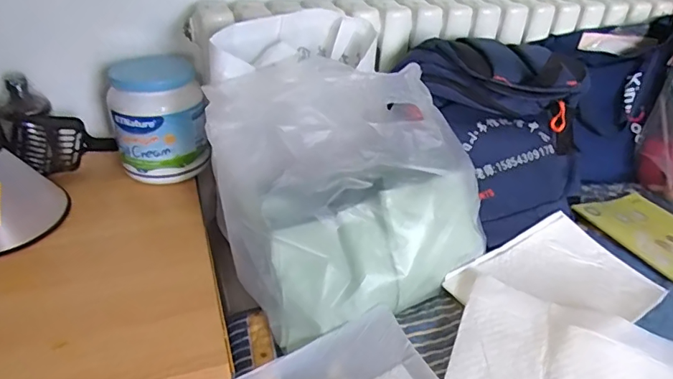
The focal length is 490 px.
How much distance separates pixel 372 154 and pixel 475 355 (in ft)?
0.89

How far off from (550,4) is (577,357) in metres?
0.66

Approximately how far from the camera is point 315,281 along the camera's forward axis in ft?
1.97

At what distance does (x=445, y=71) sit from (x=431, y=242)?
0.30 meters

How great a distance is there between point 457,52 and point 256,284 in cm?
47.1

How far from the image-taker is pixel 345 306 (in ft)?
2.01

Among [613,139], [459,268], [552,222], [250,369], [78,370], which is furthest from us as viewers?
[613,139]

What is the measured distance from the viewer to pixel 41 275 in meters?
0.60

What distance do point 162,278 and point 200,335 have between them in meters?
0.12

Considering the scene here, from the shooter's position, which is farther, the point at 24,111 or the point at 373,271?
the point at 24,111

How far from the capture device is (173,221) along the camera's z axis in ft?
2.34

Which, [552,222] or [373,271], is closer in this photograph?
[373,271]

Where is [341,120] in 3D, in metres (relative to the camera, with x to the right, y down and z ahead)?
(0.006, -0.082, 0.588)

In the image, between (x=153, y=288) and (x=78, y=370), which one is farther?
(x=153, y=288)

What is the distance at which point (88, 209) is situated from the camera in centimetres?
74.9

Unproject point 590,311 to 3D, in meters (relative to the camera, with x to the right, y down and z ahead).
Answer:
(0.336, 0.162, 0.652)

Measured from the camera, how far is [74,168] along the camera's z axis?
79.5 centimetres

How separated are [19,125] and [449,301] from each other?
2.124 feet

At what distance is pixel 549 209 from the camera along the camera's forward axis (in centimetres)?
81.1

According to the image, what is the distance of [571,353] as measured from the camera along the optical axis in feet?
1.94

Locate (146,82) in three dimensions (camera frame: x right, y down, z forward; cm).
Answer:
(-29.5, -16.6, 76.3)

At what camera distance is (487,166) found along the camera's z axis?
32.07 inches

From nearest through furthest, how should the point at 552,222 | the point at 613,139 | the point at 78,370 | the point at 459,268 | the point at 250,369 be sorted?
the point at 78,370 → the point at 250,369 → the point at 459,268 → the point at 552,222 → the point at 613,139
